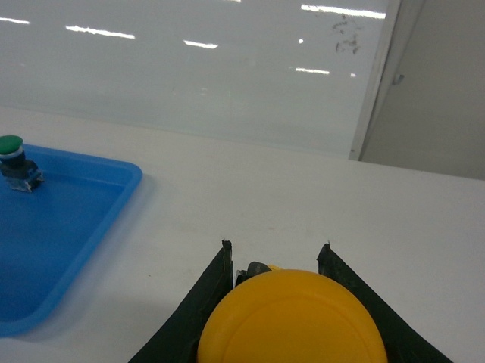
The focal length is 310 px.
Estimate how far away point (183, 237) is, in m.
0.405
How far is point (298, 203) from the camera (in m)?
0.477
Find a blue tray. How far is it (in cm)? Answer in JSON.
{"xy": [86, 190], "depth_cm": 44.7}
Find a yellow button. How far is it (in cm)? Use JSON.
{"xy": [285, 315], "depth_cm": 6.3}
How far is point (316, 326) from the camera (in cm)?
6.2
